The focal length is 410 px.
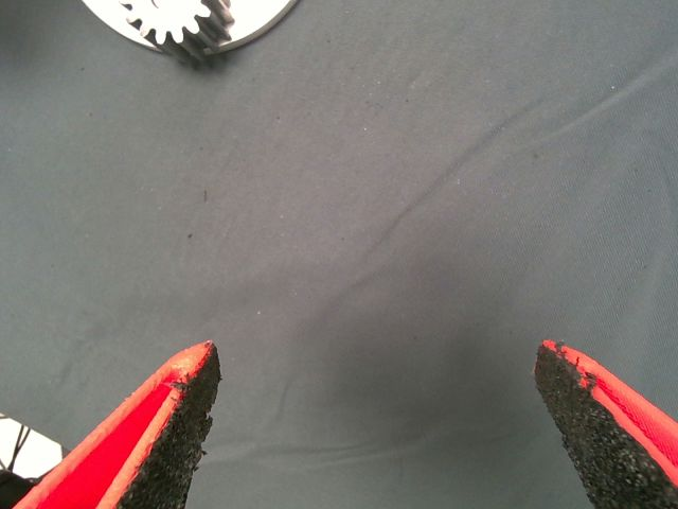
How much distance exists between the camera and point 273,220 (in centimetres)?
21.4

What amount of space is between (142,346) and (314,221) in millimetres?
119

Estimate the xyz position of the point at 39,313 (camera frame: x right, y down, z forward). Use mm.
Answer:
(-170, 29, 228)

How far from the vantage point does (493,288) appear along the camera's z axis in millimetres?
212

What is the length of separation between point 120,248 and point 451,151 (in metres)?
0.18

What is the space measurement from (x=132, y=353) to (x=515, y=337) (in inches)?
8.22

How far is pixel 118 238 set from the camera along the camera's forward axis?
0.22 metres

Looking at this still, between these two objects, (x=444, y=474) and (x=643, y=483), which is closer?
(x=643, y=483)

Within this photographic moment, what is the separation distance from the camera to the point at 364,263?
0.21 metres

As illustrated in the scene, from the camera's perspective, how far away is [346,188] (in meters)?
0.21

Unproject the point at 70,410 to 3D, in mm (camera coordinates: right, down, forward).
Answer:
(-156, 86, 233)

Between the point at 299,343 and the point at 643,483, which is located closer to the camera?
the point at 643,483

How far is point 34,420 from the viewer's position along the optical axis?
0.23m

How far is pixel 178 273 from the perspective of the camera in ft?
0.72

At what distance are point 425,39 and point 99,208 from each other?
19.0 centimetres

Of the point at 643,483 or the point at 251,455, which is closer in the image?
the point at 643,483

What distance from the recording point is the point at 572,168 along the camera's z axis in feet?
0.66

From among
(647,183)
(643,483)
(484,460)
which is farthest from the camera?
(484,460)

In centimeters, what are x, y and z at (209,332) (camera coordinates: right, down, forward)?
(-7.2, 3.8, 22.3)

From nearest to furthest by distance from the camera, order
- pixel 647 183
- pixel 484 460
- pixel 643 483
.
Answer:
pixel 643 483
pixel 647 183
pixel 484 460

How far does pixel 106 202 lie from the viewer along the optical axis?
0.22 m

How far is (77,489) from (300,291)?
16.1cm

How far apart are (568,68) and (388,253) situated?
12.5 centimetres
